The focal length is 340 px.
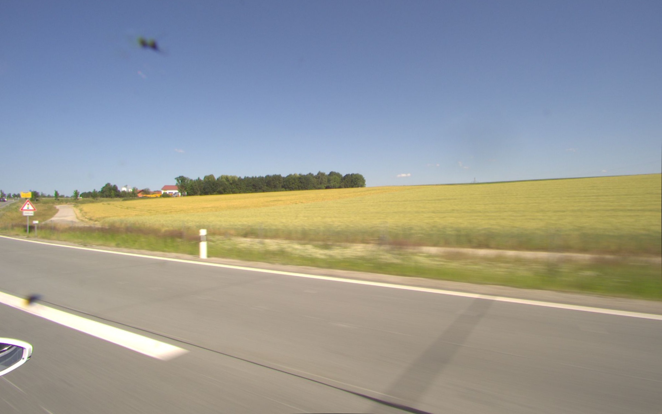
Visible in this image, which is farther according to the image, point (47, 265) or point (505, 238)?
point (505, 238)

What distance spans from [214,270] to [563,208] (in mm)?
37481

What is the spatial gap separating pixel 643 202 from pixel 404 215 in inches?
1060

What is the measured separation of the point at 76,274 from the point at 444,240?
19.9 m

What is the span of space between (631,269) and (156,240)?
1917 centimetres

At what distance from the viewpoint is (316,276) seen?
853 cm

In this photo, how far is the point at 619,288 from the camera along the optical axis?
7447 mm

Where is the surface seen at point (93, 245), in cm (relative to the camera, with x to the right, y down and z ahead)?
(-1249, 163, 1775)

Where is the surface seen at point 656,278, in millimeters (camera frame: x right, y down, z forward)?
(7094, 1361, 7384)

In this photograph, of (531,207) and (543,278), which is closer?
(543,278)

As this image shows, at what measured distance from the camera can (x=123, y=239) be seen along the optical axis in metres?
20.0

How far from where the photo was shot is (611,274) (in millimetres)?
7608

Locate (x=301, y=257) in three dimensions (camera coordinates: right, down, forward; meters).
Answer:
(-1.10, 1.58, 12.48)

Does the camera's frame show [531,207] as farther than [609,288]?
Yes

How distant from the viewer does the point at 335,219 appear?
34.0 meters

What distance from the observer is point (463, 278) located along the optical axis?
899 centimetres

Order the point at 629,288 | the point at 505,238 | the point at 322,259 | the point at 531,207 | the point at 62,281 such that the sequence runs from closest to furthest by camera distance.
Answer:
1. the point at 629,288
2. the point at 62,281
3. the point at 322,259
4. the point at 505,238
5. the point at 531,207

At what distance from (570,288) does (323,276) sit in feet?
18.3

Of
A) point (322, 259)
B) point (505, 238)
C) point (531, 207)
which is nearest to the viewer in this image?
point (322, 259)

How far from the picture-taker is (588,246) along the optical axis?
61.5 feet

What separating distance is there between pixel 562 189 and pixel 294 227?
6297 cm

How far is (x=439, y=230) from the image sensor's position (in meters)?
23.4

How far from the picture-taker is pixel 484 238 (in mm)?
21504
